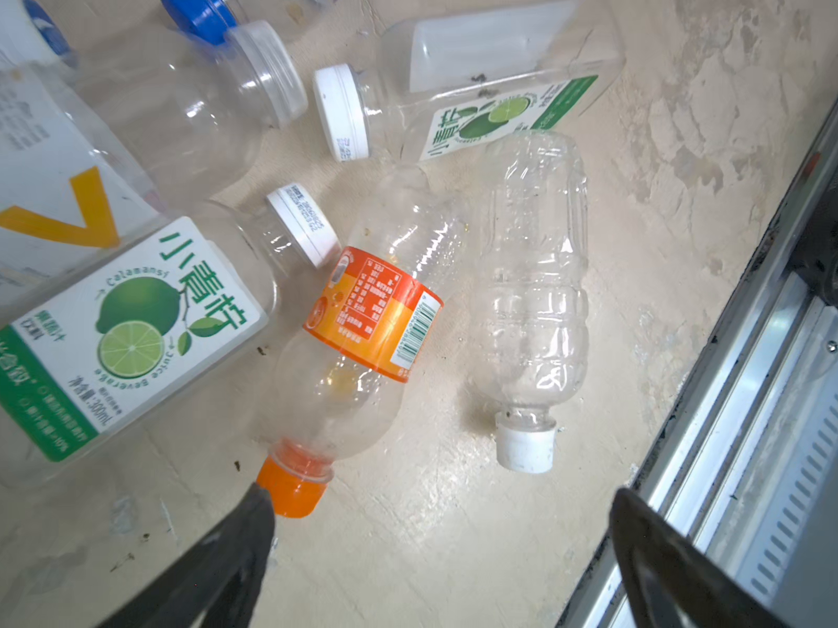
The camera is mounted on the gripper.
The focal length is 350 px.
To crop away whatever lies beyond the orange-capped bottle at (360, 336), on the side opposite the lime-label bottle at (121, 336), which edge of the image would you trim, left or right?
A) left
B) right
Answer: B)
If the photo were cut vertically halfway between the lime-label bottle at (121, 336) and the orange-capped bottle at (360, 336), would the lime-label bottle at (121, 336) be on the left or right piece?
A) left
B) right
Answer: A)
